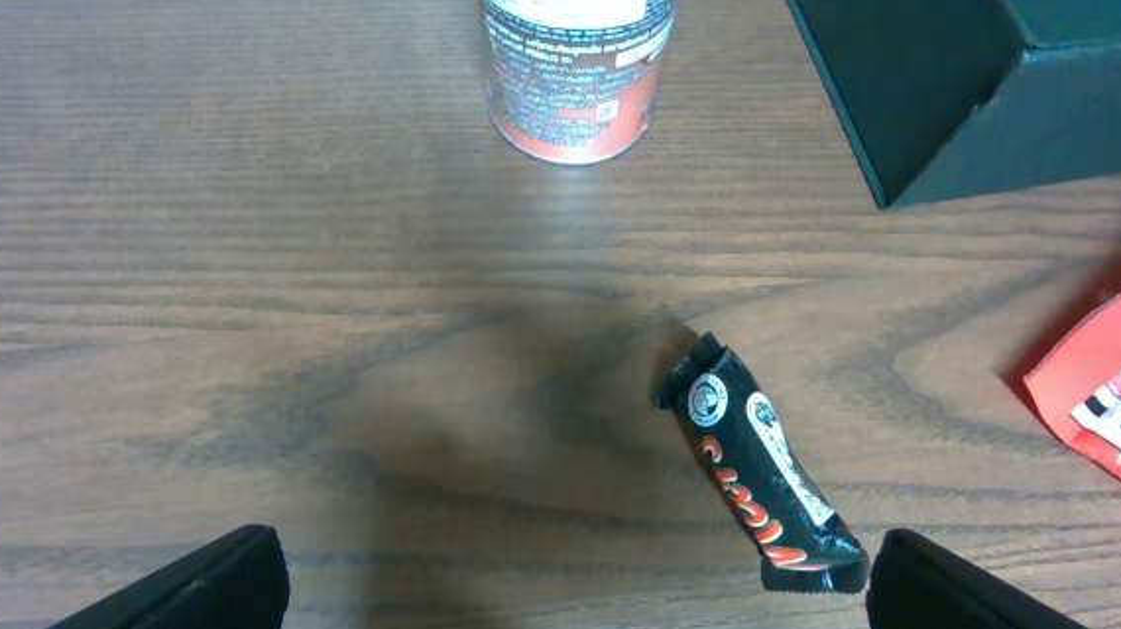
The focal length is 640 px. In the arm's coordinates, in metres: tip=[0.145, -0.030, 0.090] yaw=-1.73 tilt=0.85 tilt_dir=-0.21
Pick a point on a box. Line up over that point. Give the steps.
Box: at (1011, 83)
Spot straight below the gripper: (548, 580)
Gap right in the picture: about 0.130 m
Gap up in the picture: about 0.135 m
Picture right, in the arm's axes = (cos(yaw), sin(yaw)) = (cos(-1.73), sin(-1.73)) = (-0.159, -0.987)
Picture up, in the arm's axes = (-sin(yaw), cos(yaw)) = (0.987, -0.159)
Move = gap right * picture right + gap up * picture up = 0.130 * (-0.159, -0.987) + 0.135 * (0.987, -0.159) = (0.113, -0.150) m
New position = tip + move = (0.145, -0.030) + (0.113, -0.150) = (0.258, -0.180) m
Length of the move = sqrt(0.113^2 + (-0.150)^2) = 0.188 m
Already lined up (within 0.02 m)? 0.188 >= 0.02, so no
